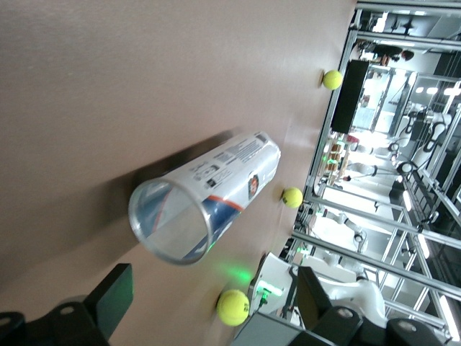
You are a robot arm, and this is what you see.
alignment move for the tennis ball at (233, 306) in inches? Return JSON. Use signs: + is left and up. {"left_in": -0.4, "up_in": -8.8}
In which direction and by how much should the end effector translate sideways to align with the can at (181, 210) in inches? Return JSON. Positive means left. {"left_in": 1.2}
How far in front of the tool tip does the can at (181, 210) sit along the gripper's pointing direction, ignoring sideways offset in inches? Return JSON. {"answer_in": 2.4}
